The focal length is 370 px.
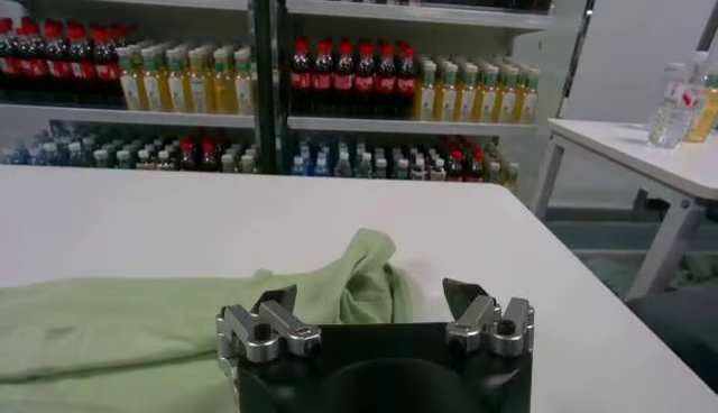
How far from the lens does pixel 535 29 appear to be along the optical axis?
1325 mm

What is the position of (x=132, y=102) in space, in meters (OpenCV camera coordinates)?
(-0.766, -0.359, 1.228)

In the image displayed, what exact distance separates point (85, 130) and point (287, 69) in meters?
0.881

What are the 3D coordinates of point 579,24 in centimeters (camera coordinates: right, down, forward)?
(66.5, -57.4, 113.4)

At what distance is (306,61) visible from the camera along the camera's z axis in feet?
4.011

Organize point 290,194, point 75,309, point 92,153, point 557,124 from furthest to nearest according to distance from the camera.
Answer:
1. point 92,153
2. point 557,124
3. point 290,194
4. point 75,309

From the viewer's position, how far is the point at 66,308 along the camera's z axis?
1.042 feet

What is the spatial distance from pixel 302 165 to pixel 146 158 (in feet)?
1.784

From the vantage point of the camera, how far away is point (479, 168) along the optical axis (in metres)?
1.379

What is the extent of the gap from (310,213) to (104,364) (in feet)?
0.924

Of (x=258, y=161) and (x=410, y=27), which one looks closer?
(x=258, y=161)

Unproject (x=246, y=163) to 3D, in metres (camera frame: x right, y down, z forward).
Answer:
(-0.420, -0.170, 1.335)

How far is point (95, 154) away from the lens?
1287 millimetres

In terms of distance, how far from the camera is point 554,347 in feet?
1.038

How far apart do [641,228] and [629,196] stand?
0.197 m

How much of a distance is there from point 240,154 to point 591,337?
4.282 feet

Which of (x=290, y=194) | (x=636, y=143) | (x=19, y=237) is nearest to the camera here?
(x=19, y=237)

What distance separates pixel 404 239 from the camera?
1.500 feet

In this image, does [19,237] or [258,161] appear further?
[258,161]

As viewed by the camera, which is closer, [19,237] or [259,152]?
[19,237]

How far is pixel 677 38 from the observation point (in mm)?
1808

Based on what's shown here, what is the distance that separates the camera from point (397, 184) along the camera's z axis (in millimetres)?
612

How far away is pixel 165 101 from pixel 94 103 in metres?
0.231
